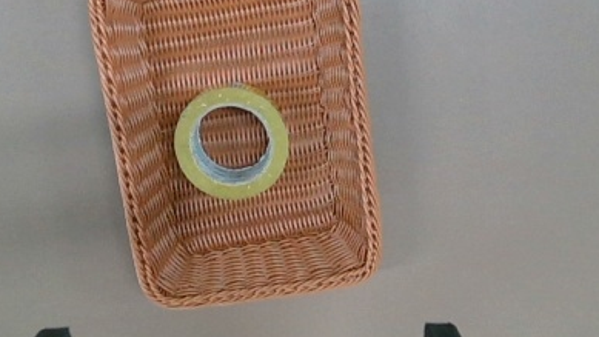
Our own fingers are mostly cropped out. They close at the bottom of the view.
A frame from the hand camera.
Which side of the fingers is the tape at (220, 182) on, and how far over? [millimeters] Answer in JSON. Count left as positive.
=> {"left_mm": 52}
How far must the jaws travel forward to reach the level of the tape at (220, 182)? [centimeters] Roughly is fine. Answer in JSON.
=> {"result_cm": 42}
